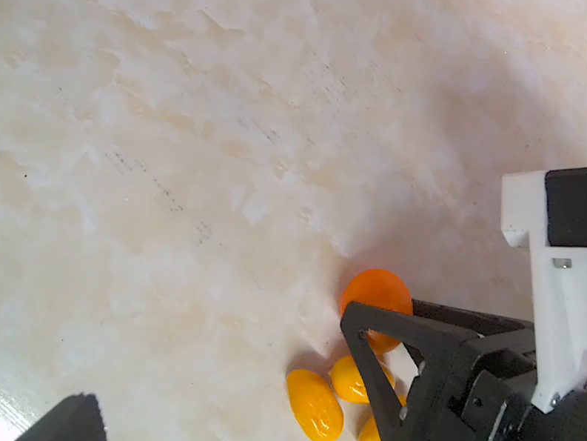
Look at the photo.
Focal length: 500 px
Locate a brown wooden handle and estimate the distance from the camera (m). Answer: Not found
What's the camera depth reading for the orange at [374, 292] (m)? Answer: 0.282
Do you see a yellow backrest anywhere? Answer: No
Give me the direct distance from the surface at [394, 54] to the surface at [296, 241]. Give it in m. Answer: 0.132
